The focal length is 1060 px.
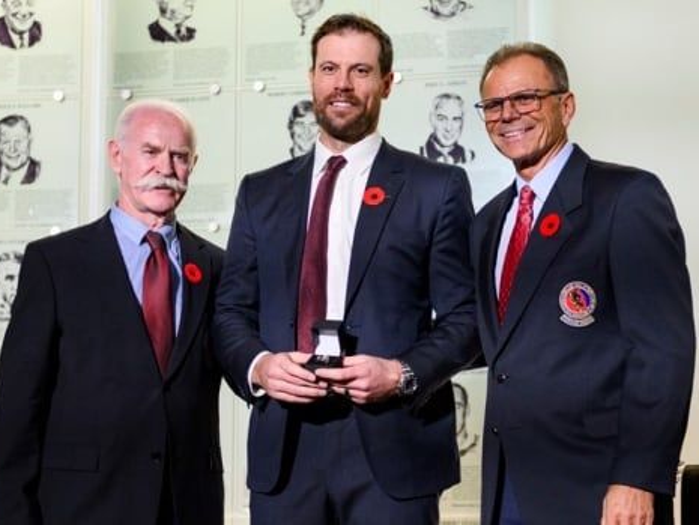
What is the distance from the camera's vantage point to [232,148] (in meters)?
4.73

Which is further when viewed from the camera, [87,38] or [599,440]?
[87,38]

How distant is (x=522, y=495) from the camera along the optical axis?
2345 mm

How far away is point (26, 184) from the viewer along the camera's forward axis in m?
4.91

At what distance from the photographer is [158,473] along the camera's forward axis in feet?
8.37

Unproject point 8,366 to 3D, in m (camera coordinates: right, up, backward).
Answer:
(-0.84, -0.25, -2.59)

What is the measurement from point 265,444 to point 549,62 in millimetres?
1138

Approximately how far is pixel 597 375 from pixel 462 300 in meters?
0.40

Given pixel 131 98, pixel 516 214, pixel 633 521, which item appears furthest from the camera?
pixel 131 98

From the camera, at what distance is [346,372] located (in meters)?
2.29

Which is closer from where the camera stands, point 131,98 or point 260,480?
point 260,480

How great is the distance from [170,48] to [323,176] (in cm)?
245

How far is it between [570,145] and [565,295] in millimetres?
432

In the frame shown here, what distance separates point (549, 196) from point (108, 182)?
9.25 ft

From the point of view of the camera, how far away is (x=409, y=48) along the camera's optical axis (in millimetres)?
4590

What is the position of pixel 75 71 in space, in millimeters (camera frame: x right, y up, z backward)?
(-1264, 882, -4880)

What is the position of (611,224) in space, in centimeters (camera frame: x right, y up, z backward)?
(58, 8, -234)

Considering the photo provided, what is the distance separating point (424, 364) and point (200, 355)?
62 cm

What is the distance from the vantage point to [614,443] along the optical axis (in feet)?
7.52

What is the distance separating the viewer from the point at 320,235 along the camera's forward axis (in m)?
2.56

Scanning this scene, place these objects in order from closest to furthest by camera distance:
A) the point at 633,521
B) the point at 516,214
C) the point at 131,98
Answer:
1. the point at 633,521
2. the point at 516,214
3. the point at 131,98

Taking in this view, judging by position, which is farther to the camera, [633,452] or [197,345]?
[197,345]

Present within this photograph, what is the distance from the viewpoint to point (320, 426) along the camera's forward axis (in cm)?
244
